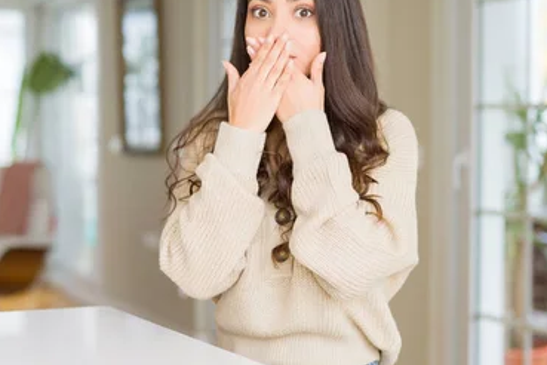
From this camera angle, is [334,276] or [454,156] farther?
[454,156]

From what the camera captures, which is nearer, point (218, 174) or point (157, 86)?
point (218, 174)

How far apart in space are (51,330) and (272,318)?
295 millimetres

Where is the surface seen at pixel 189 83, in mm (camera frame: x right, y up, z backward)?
(-463, 540, -5978)

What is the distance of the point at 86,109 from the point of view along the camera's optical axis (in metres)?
8.27

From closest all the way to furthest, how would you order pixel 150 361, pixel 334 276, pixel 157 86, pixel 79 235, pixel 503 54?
pixel 150 361 → pixel 334 276 → pixel 503 54 → pixel 157 86 → pixel 79 235

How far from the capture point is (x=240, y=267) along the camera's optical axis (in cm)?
149

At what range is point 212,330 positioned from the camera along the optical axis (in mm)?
5586

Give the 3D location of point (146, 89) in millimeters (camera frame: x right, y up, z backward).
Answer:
(-771, 560, -6590)

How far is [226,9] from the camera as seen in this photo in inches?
223

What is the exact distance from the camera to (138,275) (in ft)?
22.5

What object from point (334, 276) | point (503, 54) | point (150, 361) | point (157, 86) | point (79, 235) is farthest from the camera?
point (79, 235)

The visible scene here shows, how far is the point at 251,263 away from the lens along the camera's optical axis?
1520 mm

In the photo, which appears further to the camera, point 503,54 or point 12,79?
point 12,79

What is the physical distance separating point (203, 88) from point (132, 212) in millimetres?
1509

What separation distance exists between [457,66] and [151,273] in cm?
323

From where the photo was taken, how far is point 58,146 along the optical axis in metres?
9.14

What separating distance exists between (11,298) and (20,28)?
103 inches

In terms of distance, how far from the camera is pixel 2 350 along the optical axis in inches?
49.3

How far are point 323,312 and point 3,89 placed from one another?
8.55 metres

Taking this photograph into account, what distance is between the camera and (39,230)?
661 centimetres

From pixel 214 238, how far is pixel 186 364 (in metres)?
0.34

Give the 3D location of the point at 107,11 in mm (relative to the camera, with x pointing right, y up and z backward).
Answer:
(-1121, 1156, -7355)
